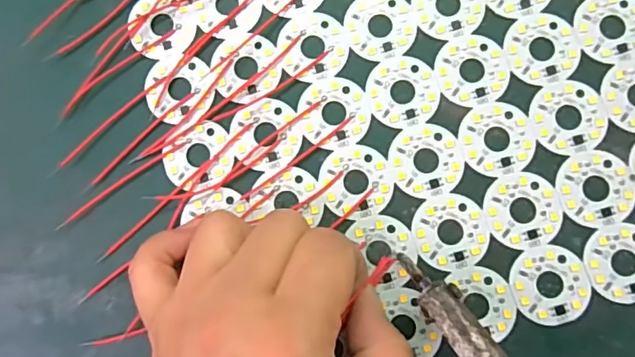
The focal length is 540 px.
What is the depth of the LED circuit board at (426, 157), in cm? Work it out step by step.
Edges: (388, 161), (464, 161)
Actual size: about 3.2 cm
Size in the image = 464 - 388 = 76 px
Distance from the camera = focal length * actual size / size in the image = 540 * 3.2 / 76 = 22.7 cm
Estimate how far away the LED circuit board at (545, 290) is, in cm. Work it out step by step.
Edges: (510, 285), (591, 285)
Actual size: about 3.2 cm
Size in the image = 591 - 510 = 81 px
Distance from the camera = focal length * actual size / size in the image = 540 * 3.2 / 81 = 21.3 cm
